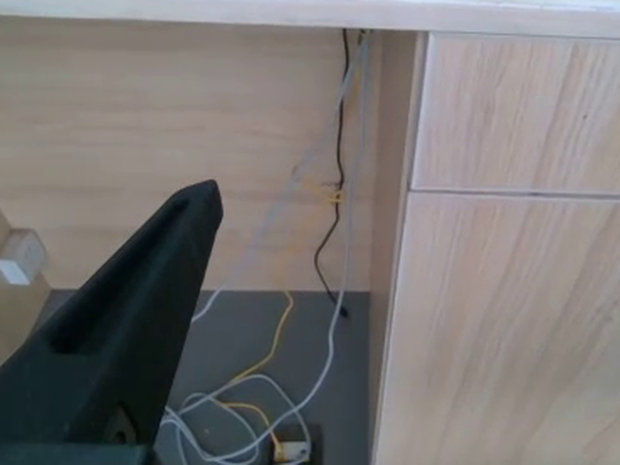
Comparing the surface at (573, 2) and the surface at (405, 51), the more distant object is the surface at (405, 51).
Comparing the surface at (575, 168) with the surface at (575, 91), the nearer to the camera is the surface at (575, 91).
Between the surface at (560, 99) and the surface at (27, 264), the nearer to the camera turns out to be the surface at (560, 99).
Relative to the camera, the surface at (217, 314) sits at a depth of 129 cm.
